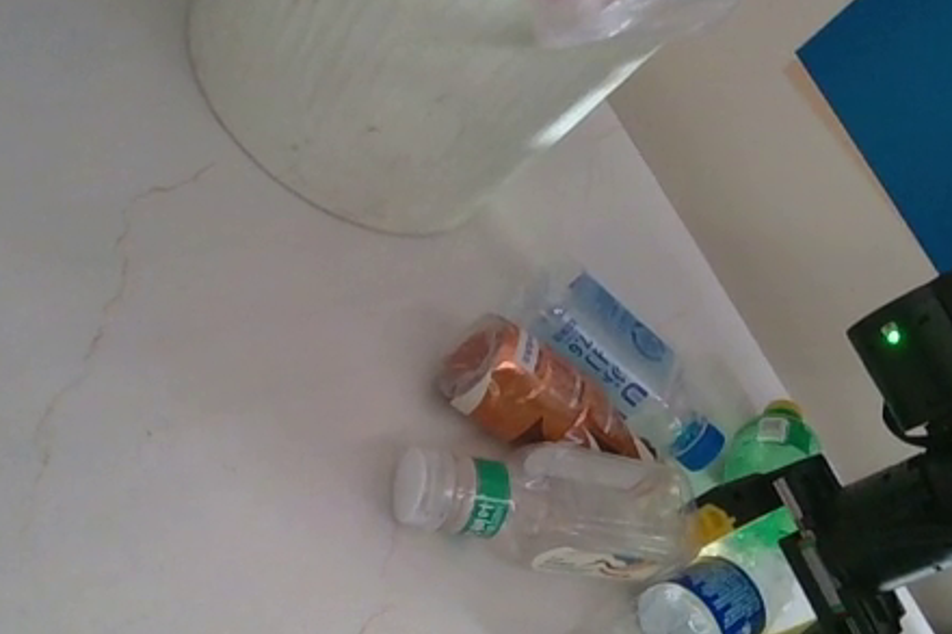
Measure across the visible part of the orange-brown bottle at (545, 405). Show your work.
Physical size ~ 5.4 cm
Edge pixels: (513, 446), (575, 368)
Apparent size = sqrt((575 - 513)**2 + (446 - 368)**2) = 100 px
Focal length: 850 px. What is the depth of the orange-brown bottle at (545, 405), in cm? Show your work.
Depth = focal length * physical size / apparent size = 850 * 5.4 / 100 = 45.9 cm
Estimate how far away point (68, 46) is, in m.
0.44
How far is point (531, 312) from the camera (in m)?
0.51
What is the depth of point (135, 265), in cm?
40.9
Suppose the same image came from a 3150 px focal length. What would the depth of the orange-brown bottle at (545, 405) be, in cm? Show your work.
Depth = focal length * physical size / apparent size = 3150 * 5.4 / 100 = 170.1 cm
